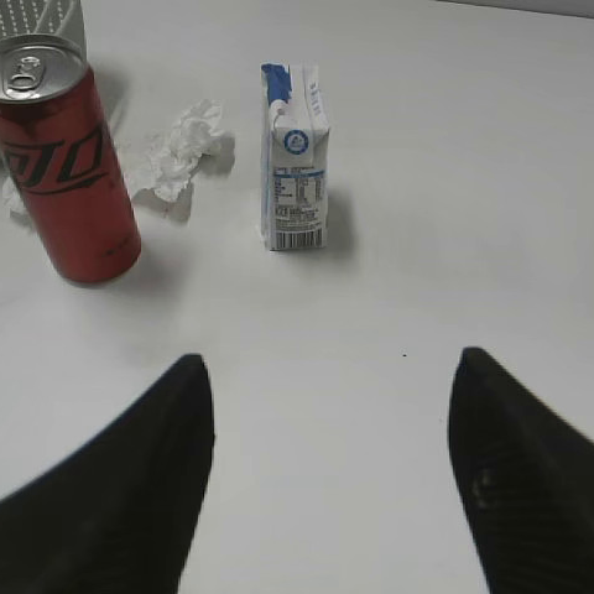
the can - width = 51 millimetres
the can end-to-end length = 142 millimetres
